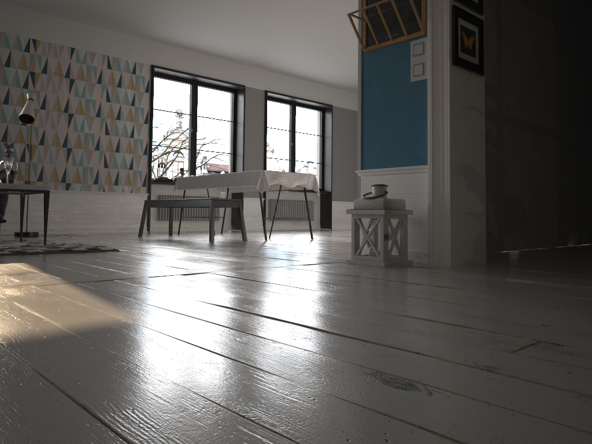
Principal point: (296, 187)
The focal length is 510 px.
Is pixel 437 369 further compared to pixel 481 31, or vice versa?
pixel 481 31

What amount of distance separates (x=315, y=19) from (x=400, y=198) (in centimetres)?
455

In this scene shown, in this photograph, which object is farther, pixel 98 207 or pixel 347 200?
pixel 347 200

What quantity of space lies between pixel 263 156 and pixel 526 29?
557 cm

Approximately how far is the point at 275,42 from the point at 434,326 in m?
7.25

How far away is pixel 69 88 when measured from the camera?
283 inches

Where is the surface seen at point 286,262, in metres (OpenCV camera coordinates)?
(-0.06, 0.45, 3.07)

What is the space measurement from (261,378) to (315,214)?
9.94 metres

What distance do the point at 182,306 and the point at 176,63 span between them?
24.1 feet

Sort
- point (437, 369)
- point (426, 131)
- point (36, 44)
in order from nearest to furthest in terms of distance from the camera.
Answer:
point (437, 369)
point (426, 131)
point (36, 44)

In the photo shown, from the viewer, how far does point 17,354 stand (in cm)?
103

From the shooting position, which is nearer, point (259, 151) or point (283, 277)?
point (283, 277)

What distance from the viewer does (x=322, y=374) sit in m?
0.92

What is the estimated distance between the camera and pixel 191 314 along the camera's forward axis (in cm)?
146

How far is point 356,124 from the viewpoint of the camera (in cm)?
1137

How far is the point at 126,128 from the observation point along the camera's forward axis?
774 centimetres

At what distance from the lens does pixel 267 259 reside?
10.9 ft

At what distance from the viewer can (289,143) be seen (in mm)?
10305

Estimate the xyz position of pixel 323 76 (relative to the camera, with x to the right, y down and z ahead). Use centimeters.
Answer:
(53, -216, 994)

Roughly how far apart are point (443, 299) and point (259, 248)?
9.05 ft

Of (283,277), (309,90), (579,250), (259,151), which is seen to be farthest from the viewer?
(309,90)

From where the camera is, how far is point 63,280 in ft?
7.06

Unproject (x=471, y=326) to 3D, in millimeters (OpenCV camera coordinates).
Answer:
(455, 361, 1327)
